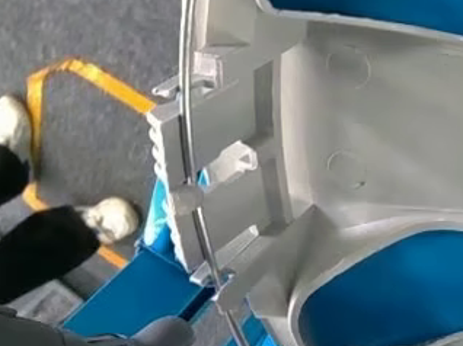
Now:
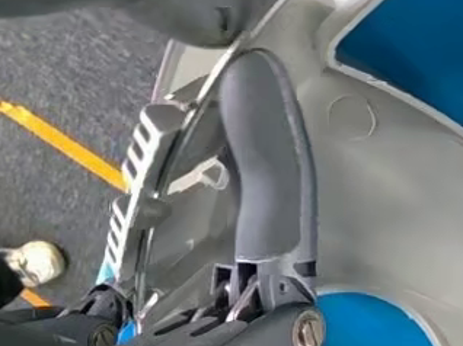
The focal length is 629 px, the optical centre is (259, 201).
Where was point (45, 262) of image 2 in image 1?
[120, 219]
